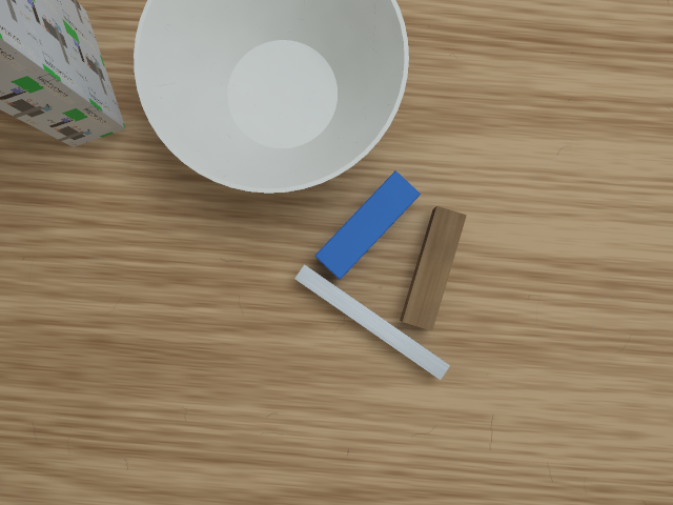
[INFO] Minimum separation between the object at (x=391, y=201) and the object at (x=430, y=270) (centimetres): 1.3 centimetres
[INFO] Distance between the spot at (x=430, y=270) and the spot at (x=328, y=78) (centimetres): 14.8 centimetres
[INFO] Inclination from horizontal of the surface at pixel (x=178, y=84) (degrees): 59 deg
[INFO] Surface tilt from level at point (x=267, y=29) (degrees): 58 deg
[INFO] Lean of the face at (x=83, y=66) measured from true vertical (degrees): 0 deg
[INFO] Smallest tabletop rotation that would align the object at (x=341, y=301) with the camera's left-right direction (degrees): 35 deg
